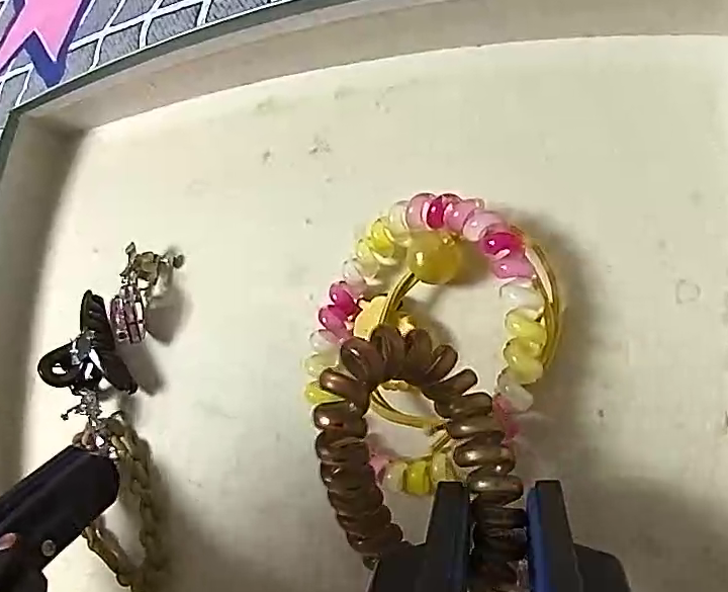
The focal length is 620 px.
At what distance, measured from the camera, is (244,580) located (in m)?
0.17

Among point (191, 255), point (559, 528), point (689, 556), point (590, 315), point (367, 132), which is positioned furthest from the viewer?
point (191, 255)

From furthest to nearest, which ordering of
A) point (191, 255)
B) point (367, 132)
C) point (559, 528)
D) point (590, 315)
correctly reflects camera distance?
point (191, 255)
point (367, 132)
point (590, 315)
point (559, 528)

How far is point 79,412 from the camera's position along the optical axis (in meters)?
0.21

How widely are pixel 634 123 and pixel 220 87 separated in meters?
0.14

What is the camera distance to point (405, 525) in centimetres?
14.4

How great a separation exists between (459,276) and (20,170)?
0.699 ft

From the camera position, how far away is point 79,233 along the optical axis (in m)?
0.24

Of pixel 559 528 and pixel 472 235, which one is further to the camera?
pixel 472 235

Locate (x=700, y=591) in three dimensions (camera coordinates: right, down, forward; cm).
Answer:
(7.2, 6.6, 11.2)

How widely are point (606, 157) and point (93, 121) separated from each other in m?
0.21

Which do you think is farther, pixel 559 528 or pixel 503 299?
pixel 503 299

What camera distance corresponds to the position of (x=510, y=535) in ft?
0.35

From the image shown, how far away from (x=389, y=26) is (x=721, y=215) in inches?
4.12

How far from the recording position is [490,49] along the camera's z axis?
0.549 ft

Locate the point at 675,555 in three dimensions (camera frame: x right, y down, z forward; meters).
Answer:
(0.067, 0.057, 0.116)

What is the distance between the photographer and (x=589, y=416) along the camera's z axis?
13.3 cm

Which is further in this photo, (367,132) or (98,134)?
(98,134)

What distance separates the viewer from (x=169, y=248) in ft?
0.68

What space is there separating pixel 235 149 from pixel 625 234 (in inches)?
5.09

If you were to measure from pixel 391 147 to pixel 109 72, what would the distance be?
120 millimetres

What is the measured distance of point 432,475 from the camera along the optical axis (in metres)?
0.14

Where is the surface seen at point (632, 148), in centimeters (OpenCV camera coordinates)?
(6.5, -3.8, 14.2)
